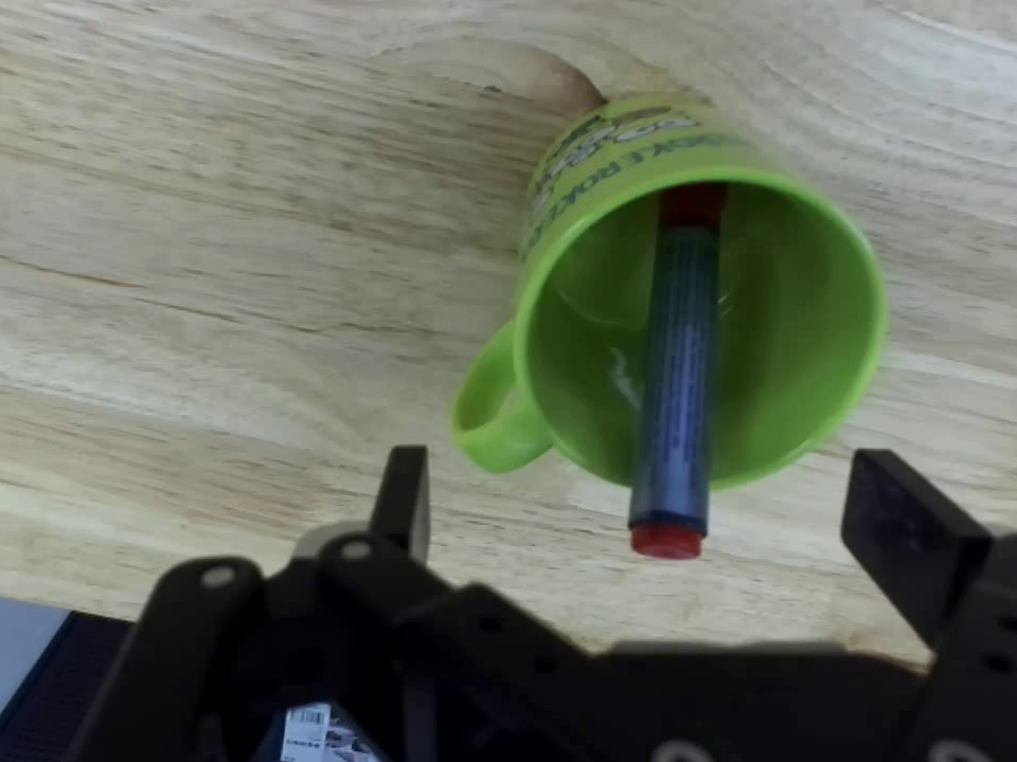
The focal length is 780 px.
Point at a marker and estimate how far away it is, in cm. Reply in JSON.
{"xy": [678, 369], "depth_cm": 20.0}
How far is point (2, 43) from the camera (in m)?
0.24
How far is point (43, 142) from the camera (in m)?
0.26
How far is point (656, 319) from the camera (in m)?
0.21
